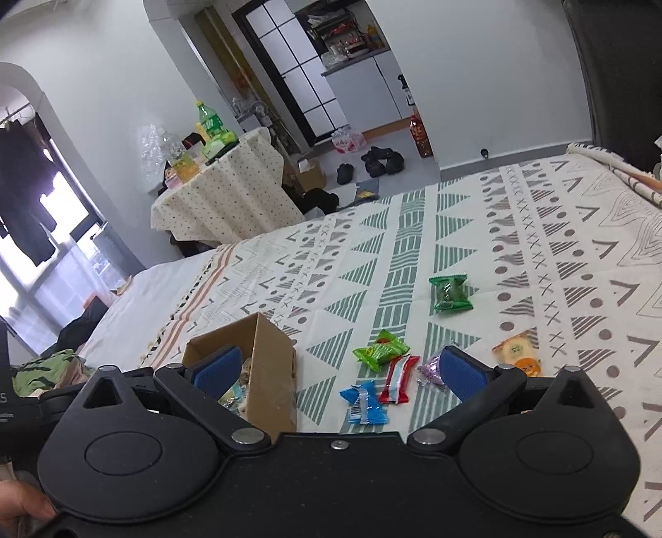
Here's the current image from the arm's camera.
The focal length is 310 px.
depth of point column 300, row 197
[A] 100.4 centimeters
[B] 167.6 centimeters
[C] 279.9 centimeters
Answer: B
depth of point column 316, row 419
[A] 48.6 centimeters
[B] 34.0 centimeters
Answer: B
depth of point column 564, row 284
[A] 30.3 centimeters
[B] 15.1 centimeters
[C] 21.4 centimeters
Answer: A
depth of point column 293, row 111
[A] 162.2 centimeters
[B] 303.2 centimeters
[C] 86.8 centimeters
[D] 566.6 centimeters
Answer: B
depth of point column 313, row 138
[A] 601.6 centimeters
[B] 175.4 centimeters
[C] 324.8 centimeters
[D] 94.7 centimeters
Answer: C
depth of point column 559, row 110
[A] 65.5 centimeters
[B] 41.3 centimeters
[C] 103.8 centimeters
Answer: C
